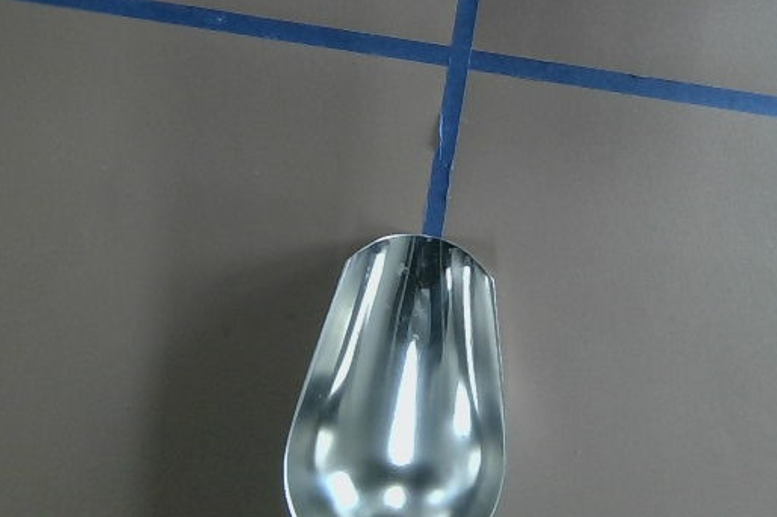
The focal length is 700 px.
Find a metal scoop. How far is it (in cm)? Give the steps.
Location: (395, 445)
Edge pixels: (304, 384), (501, 384)
Apparent span = 501 − 304 = 197 px
Physical span ≈ 9.0 cm
Distance = focal length × physical span ÷ apparent span = 700 × 9.0 ÷ 197 = 32.0 cm
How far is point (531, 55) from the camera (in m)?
0.344
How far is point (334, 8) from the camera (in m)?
0.341
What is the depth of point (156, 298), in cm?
34.2
